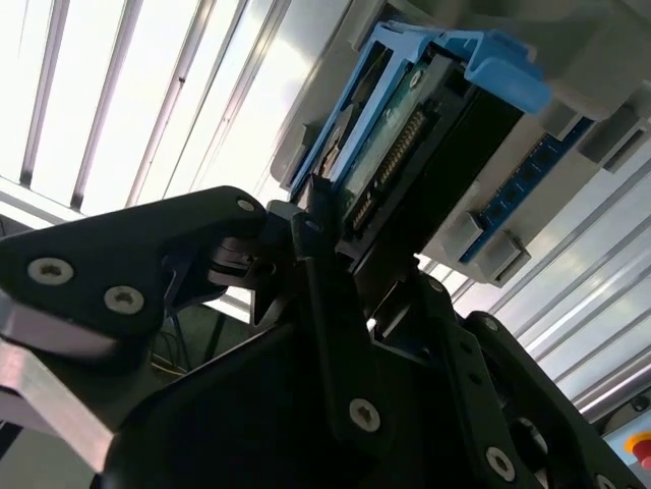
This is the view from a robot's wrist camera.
Q1. What's the distance from my viewpoint to the spot at <196, 292>? Tell me briefly.
A1. About 10.1 centimeters.

Q2. What's the distance from my viewpoint to the spot at <201, 426>? Tell me briefly.
A2. About 5.9 centimeters.

Q3. What's the distance from my viewpoint to the spot at <156, 394>? Tell me briefly.
A3. About 6.1 centimeters.

Q4. What's the distance from my viewpoint to the spot at <378, 164>? Tell me briefly.
A4. About 11.9 centimeters.

Q5. What's the distance from my viewpoint to the spot at <420, 362>? Tell me briefly.
A5. About 9.4 centimeters.

